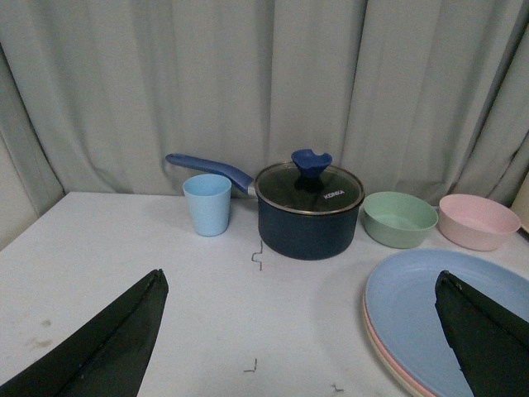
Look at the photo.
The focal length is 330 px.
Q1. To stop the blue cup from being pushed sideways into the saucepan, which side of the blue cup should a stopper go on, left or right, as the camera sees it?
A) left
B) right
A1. B

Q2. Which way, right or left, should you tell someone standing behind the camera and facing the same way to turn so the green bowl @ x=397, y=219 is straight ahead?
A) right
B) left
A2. A

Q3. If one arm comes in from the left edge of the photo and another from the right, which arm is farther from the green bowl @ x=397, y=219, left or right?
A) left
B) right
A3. A

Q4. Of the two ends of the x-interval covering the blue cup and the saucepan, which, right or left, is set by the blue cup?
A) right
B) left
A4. B

